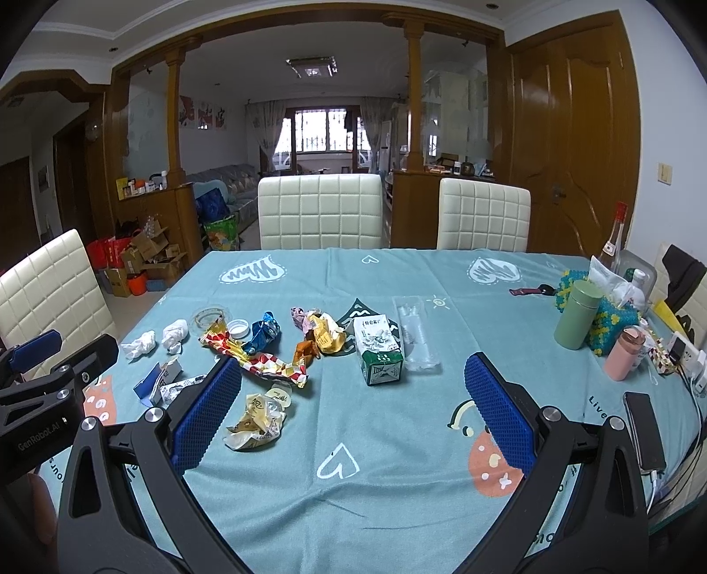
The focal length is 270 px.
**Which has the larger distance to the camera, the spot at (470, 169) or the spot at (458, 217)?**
the spot at (470, 169)

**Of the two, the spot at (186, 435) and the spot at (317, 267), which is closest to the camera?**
the spot at (186, 435)

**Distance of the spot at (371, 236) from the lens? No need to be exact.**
about 0.85 metres

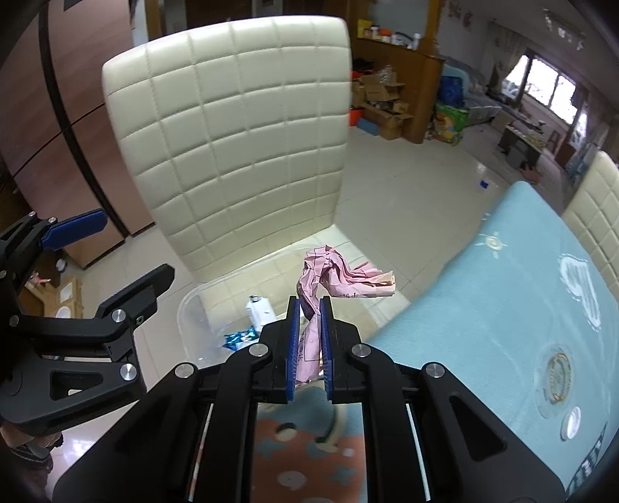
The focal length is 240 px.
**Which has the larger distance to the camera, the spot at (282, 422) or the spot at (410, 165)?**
the spot at (410, 165)

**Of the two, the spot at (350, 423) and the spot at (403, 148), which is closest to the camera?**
the spot at (350, 423)

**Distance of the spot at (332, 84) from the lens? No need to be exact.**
about 0.33 metres

